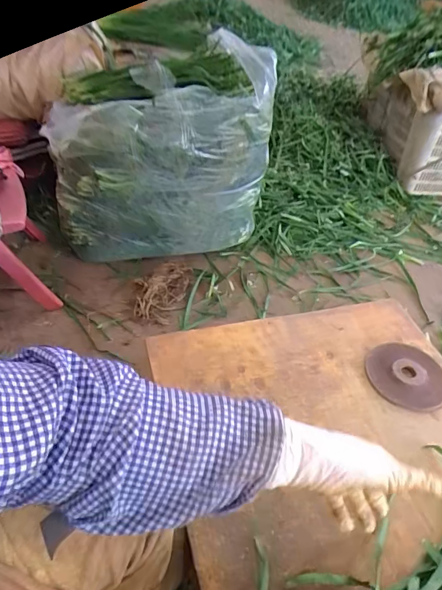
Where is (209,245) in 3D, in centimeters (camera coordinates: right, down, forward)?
(-3.5, -14.7, 129.8)

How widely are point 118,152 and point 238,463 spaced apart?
892mm

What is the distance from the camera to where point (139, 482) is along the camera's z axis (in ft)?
1.107

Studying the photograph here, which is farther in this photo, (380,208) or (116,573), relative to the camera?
(380,208)

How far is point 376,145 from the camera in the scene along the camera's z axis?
170.1cm

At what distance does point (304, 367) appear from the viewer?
2.178 feet

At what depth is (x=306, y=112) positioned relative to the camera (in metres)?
1.776

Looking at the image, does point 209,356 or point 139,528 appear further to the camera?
point 209,356

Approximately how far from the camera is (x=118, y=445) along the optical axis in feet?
1.060

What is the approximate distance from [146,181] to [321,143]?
92.8cm

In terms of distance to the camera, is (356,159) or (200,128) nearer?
(200,128)

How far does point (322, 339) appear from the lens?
0.704m

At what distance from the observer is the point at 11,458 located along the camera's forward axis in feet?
0.854

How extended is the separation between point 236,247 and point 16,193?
645 mm

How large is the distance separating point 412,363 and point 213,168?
684 millimetres

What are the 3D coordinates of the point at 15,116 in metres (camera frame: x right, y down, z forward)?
(-0.668, -0.579, 1.416)

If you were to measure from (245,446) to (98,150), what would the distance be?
3.003 ft

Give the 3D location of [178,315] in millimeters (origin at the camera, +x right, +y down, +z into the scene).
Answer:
(-117, 57, 1197)

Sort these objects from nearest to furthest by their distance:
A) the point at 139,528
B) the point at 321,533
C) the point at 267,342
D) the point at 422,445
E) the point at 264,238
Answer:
the point at 139,528 < the point at 321,533 < the point at 422,445 < the point at 267,342 < the point at 264,238

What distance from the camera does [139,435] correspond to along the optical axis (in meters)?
0.331

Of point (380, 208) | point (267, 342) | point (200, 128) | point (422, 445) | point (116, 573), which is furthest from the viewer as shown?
point (380, 208)

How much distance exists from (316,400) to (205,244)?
2.499ft

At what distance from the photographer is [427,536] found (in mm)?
494
